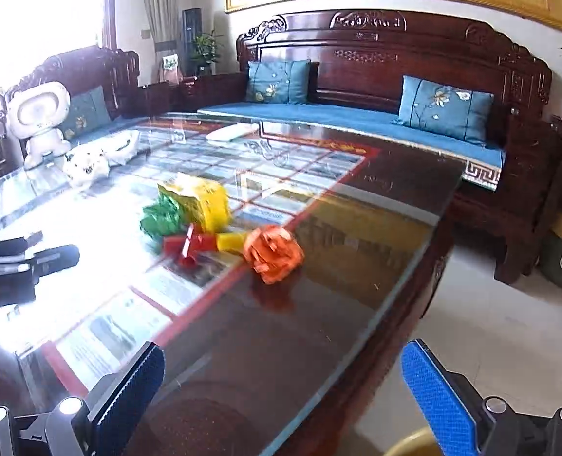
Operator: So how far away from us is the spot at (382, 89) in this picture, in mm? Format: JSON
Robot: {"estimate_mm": 1571}
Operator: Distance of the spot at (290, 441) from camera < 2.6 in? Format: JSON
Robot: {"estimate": false}
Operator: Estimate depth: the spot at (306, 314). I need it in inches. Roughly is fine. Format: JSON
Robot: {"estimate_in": 10}
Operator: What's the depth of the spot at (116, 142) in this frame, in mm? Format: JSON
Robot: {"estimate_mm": 685}
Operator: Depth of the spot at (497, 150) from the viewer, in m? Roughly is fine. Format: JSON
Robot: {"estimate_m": 1.13}
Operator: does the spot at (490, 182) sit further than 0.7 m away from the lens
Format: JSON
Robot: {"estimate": true}
